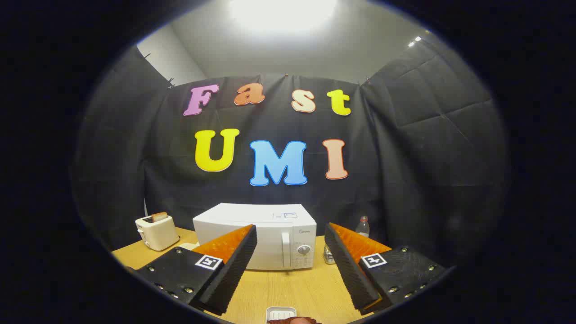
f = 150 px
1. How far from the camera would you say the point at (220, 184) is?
Estimated at 31.9 inches.
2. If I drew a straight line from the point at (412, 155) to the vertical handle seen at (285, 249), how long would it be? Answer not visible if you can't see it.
Around 31.3 inches, point to point.
